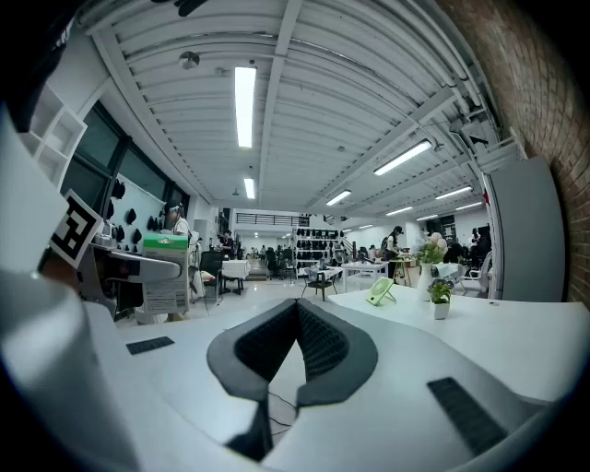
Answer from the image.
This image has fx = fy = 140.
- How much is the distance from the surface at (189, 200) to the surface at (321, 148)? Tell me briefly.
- Straight line: 12.8 ft.
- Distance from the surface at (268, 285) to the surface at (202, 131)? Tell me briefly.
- I'd say 12.7 ft.
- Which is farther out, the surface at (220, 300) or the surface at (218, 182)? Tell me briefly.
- The surface at (218, 182) lies farther out.
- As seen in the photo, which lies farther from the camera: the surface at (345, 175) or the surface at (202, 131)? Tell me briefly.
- The surface at (345, 175) sits farther back.
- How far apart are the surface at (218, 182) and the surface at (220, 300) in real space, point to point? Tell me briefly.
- About 10.2 ft.
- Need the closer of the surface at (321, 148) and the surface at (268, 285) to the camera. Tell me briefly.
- Going with the surface at (321, 148).
